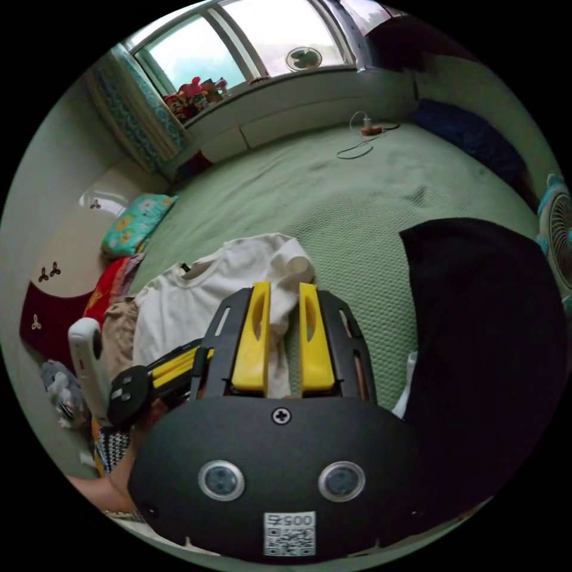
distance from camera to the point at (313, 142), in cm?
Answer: about 66.6 cm
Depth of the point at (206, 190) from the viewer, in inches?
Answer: about 29.8 in
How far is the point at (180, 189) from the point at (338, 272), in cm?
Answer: about 146.8 cm
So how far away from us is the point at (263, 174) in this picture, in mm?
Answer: about 611 mm
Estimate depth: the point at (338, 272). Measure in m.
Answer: about 0.269 m
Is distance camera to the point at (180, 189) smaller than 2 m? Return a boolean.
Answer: true
